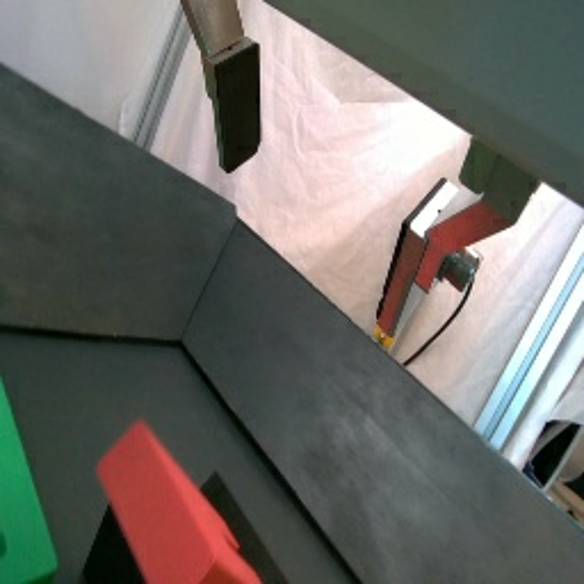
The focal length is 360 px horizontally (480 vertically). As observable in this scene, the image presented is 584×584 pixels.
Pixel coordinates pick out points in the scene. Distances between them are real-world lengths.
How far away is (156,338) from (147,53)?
75.6 centimetres

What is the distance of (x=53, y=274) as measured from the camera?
379 mm

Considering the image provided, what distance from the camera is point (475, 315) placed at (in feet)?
1.764

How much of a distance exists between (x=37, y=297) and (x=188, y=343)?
19.6 cm

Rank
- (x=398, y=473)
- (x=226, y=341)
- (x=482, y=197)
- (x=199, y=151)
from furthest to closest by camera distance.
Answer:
1. (x=199, y=151)
2. (x=226, y=341)
3. (x=398, y=473)
4. (x=482, y=197)

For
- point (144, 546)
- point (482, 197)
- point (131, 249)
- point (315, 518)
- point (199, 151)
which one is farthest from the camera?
point (199, 151)

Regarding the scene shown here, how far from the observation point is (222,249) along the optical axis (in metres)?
0.620

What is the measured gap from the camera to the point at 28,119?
1.241 ft

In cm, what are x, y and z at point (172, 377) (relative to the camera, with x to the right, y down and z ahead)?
(-14.3, 7.9, 45.3)

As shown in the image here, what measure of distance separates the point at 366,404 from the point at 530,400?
21.8 cm

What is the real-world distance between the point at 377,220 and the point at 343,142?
0.506 ft

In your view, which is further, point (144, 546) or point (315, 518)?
point (315, 518)

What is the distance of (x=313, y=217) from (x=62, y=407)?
47.7cm

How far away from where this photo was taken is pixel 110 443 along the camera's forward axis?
317mm

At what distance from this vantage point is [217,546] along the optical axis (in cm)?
15.4

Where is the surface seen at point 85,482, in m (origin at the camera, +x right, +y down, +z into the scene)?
(-0.155, 0.109, 0.275)

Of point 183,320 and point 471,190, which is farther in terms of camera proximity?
point 183,320

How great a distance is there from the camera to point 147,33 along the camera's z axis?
95.2 centimetres

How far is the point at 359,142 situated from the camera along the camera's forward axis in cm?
67.1

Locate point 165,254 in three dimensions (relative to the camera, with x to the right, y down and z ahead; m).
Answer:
(-0.172, -0.043, 0.512)

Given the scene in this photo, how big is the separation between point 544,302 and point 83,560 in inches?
22.19

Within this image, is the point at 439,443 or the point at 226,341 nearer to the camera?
the point at 439,443

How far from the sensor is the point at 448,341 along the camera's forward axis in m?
0.552
